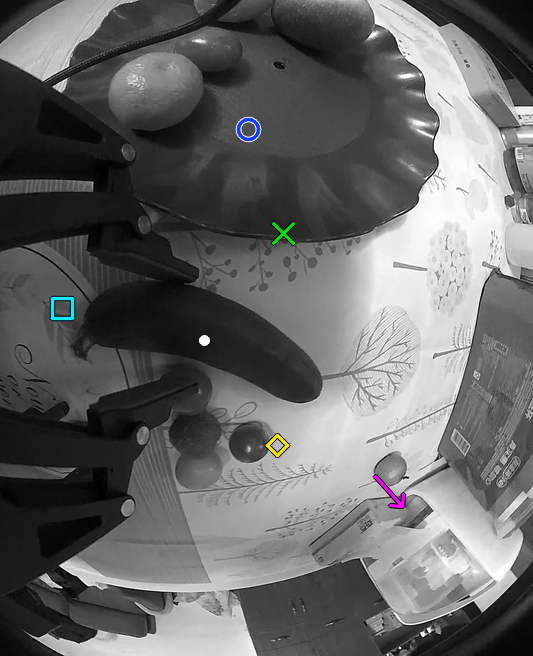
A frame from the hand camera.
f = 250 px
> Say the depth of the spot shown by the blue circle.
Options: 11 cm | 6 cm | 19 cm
11 cm
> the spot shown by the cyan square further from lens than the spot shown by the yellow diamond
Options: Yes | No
No
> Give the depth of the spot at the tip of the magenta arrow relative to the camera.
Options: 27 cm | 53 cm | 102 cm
27 cm
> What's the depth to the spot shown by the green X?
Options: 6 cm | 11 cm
11 cm
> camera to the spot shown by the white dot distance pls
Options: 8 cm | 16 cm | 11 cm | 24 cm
11 cm
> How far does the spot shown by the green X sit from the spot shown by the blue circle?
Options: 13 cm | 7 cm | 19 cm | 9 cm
7 cm
